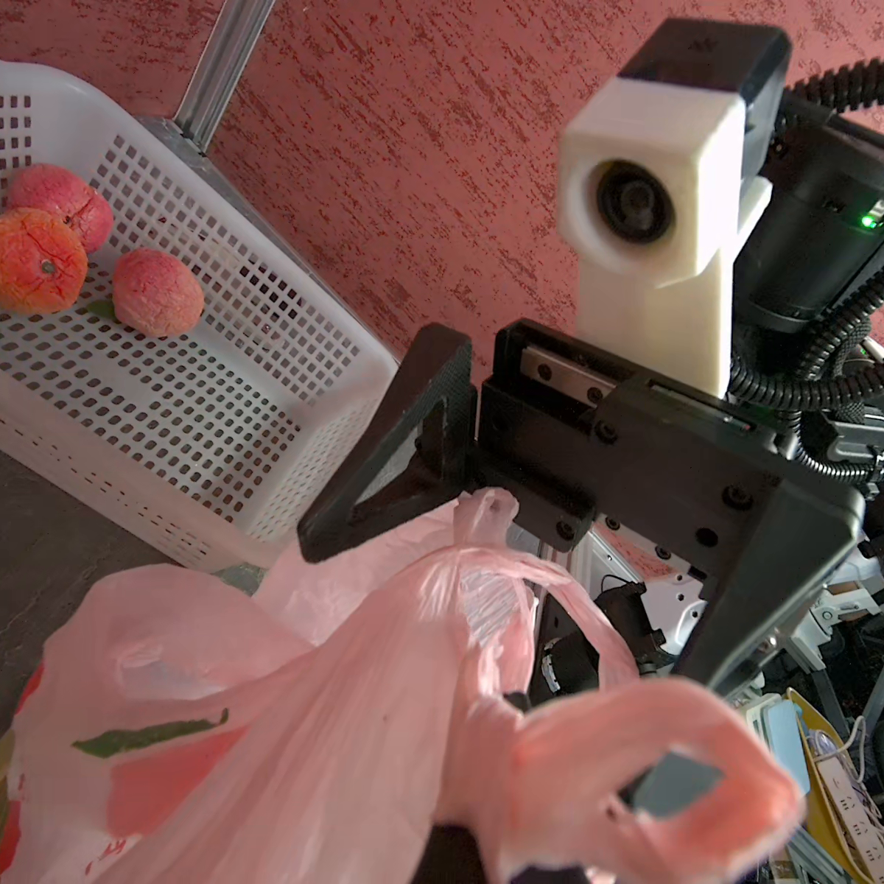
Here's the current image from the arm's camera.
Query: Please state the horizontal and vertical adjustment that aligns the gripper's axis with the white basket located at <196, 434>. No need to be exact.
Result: Move the gripper 25 cm left and 10 cm down.
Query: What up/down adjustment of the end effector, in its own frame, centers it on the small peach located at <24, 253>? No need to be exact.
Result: The up/down offset of the small peach located at <24, 253> from the tool axis, in the tool frame, is 4 cm up.
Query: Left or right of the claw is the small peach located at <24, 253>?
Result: Looks like left.
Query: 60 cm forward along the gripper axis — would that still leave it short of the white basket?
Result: No.
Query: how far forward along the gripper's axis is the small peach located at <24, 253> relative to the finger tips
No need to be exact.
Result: Approximately 29 cm.
